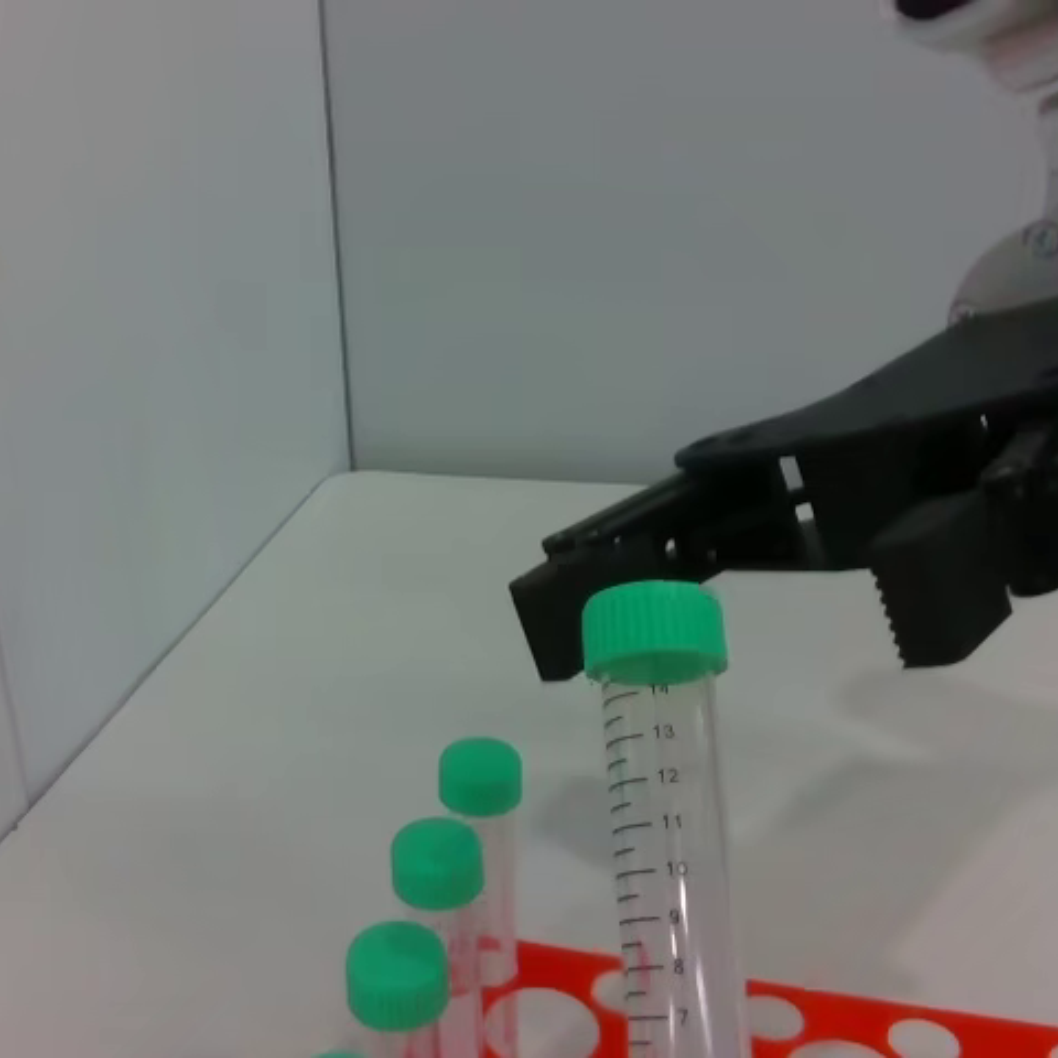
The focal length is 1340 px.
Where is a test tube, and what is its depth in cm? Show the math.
Pixel: (397, 975)
Edges: (347, 989), (448, 989)
Size in pixels = 448 - 347 = 101 px
Real size ≈ 2.0 cm
Depth = focal length · real size / size in pixels = 1340 · 2.0 / 101 = 26.5 cm
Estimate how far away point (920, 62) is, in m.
0.643
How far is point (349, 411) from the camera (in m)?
0.810
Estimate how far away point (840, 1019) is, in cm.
33.6
